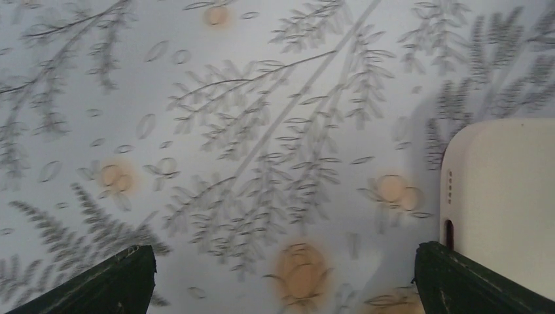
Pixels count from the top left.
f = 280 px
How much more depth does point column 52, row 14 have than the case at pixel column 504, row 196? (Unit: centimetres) ~3.2 centimetres
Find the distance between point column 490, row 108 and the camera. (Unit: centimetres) ~10.2 centimetres
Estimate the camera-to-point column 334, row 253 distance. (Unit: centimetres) ~10.1 centimetres
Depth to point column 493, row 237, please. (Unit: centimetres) ~9.1 centimetres
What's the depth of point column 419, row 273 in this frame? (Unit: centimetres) ~9.2 centimetres
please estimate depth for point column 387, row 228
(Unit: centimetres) ~10.1 centimetres
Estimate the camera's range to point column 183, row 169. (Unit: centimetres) ~11.0 centimetres
